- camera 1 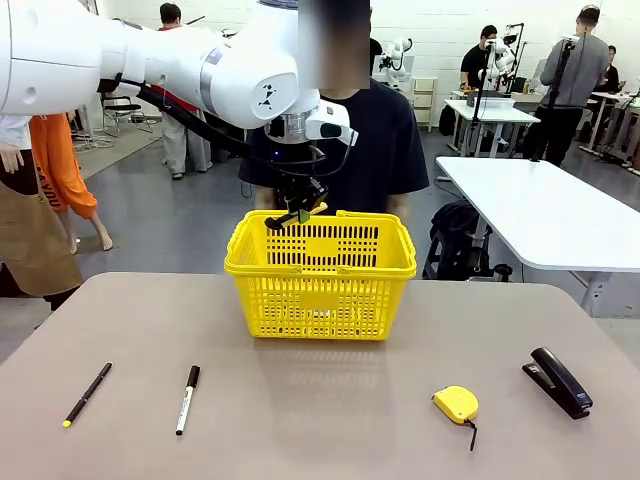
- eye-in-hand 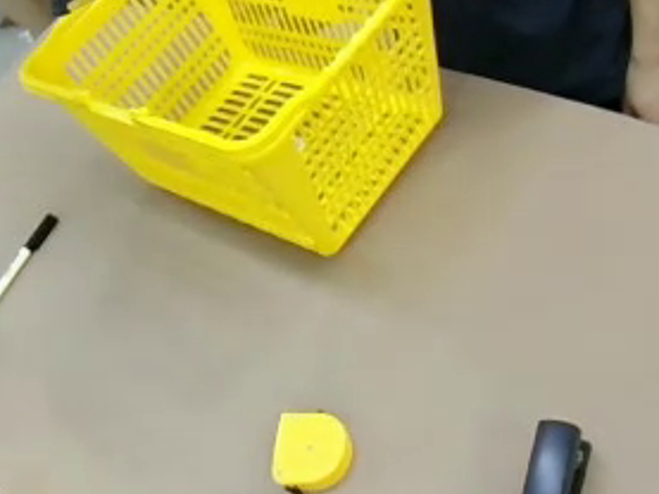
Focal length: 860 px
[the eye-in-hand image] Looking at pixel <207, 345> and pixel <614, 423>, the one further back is pixel <207, 345>.
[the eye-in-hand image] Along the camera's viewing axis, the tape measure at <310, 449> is 0.631 metres out.
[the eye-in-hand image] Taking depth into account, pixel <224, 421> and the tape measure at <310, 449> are 0.102 metres apart.
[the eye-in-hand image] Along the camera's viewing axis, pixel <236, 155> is 0.621 metres out.
